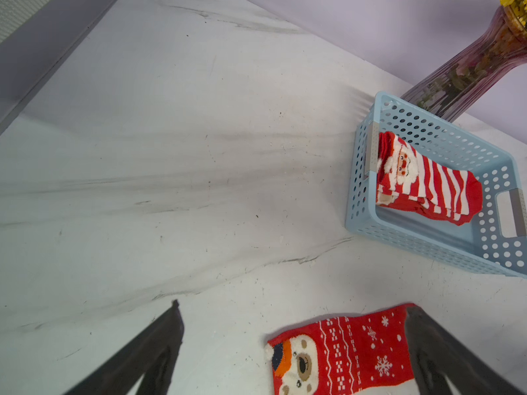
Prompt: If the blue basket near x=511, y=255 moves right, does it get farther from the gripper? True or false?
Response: True.

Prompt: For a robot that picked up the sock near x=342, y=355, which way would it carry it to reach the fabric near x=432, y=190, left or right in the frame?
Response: Right.

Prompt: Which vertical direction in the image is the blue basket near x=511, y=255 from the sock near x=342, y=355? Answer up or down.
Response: Up.

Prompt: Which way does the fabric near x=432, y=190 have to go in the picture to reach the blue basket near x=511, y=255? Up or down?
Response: Down.

